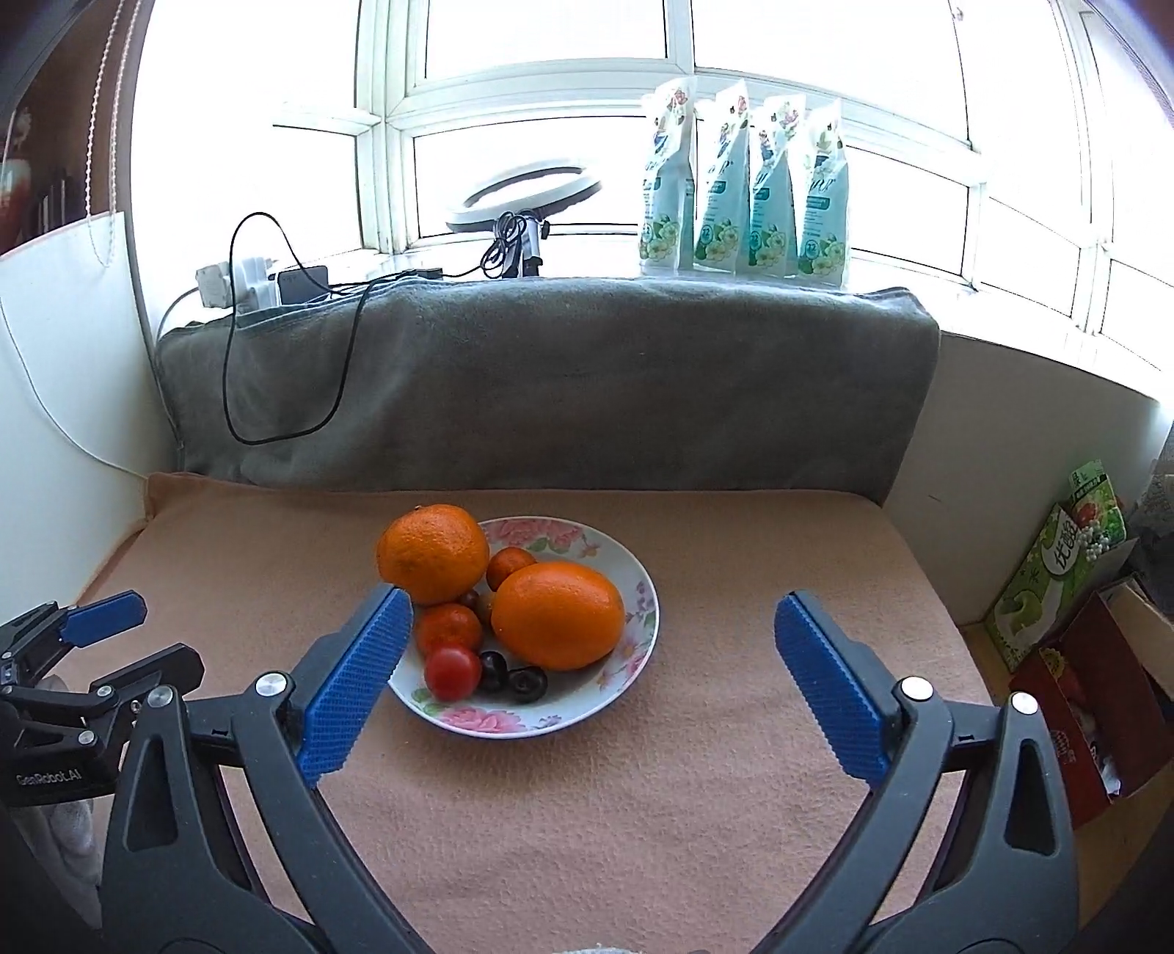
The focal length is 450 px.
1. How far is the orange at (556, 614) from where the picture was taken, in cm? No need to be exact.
roughly 23 cm
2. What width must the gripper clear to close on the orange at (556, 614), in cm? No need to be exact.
roughly 7 cm
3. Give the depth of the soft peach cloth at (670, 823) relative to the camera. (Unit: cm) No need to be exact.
roughly 17 cm
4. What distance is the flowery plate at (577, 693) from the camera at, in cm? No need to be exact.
roughly 23 cm
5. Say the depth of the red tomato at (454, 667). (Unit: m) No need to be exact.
roughly 0.22 m
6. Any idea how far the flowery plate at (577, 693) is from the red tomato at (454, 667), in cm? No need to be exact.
roughly 7 cm
